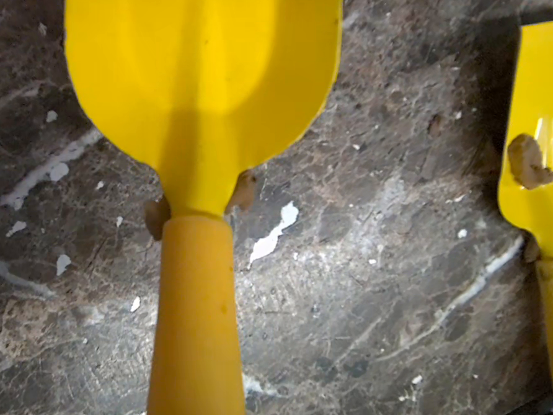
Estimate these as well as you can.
1. Could you check which is nearer to the camera, pixel (429, 23) or pixel (102, 190)? Tell me briefly.
Pixel (102, 190) sits closer.
2. Quick one: depth of pixel (482, 250) (cm)? Tell me briefly.
About 23.4 cm from the camera.
3. How far is pixel (201, 338) to pixel (492, 304) (cm)? Tell me briefly.
It's about 19.9 cm.
4. Between pixel (201, 338) and pixel (492, 304), which is further from where the shot was taken? Tell me briefly.
I think pixel (492, 304).
5. Depth order question: does pixel (93, 7) come after pixel (325, 141) going away from the camera?
No
6. Based on this photo, what's the distance between pixel (482, 250) and pixel (429, 23) (cm)? Tell me briefly.
About 10.6 cm.
